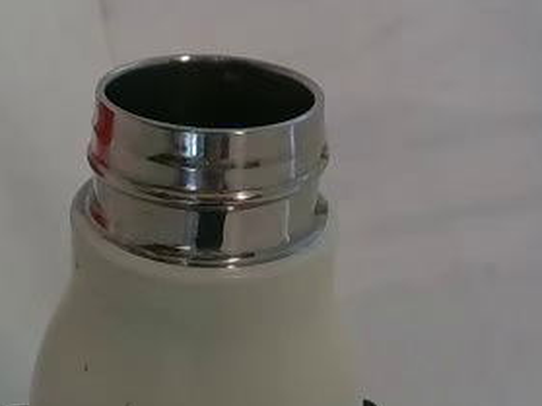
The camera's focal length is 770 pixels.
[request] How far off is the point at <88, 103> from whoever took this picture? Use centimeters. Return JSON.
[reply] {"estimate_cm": 48.2}
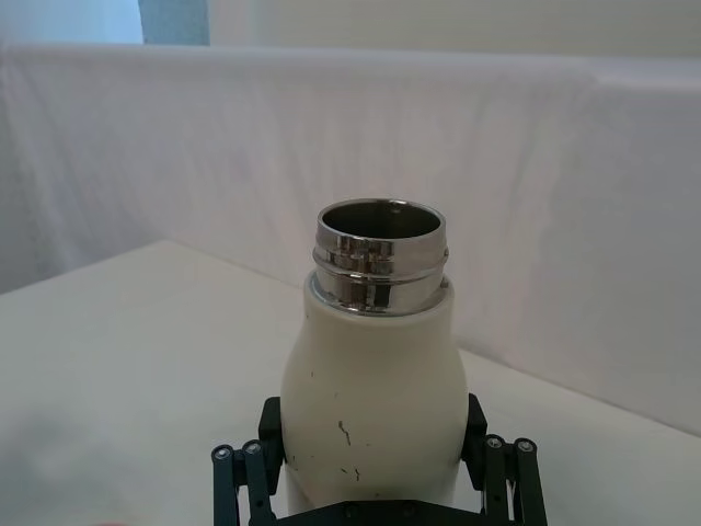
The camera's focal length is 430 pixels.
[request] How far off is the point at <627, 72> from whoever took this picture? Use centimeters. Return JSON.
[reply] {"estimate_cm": 31.8}
